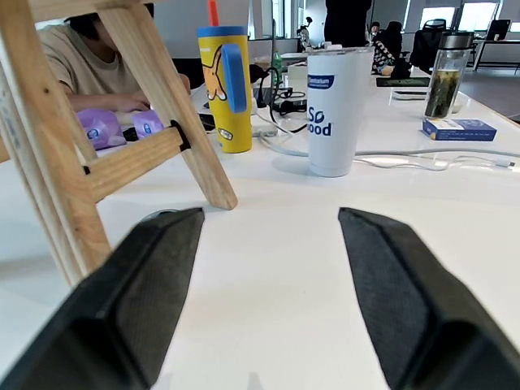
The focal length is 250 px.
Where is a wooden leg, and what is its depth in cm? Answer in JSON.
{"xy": [131, 26], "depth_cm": 20.0}
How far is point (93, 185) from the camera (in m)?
0.162
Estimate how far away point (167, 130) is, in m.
0.230
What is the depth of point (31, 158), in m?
0.134
